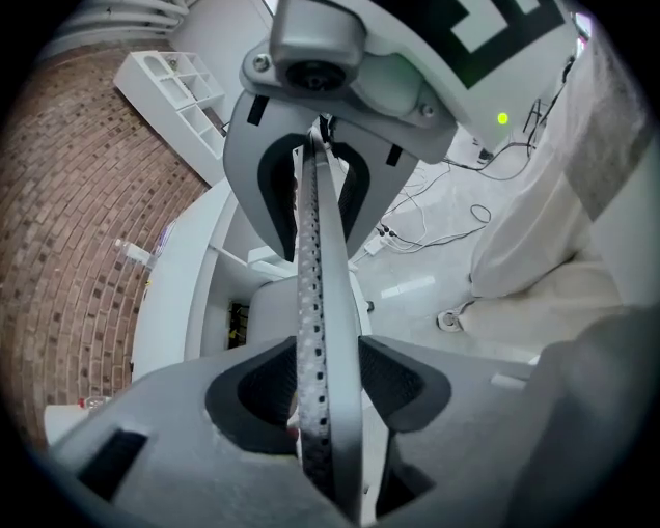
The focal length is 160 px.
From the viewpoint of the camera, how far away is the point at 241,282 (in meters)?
0.703

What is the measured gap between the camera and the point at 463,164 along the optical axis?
1027 mm

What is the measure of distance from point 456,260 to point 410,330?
19.29 inches

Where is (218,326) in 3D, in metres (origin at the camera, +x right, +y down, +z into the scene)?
(-0.637, 0.359, 0.760)

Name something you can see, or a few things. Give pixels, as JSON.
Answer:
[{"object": "backrest", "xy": [314, 248]}]

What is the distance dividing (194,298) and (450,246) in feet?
3.974

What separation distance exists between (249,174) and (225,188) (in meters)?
0.634

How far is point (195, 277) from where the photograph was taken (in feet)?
1.079

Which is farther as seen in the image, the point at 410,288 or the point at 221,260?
the point at 410,288

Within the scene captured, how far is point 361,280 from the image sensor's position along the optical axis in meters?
0.954

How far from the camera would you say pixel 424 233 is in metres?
0.919

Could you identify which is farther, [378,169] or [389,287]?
[389,287]

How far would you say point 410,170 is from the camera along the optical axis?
7.3 cm

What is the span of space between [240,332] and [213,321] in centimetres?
38.8

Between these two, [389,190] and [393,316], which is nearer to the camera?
[389,190]

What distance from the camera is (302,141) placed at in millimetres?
64

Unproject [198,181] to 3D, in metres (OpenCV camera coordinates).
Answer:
(-1.154, -0.722, 1.042)

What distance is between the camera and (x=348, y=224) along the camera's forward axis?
0.338 ft
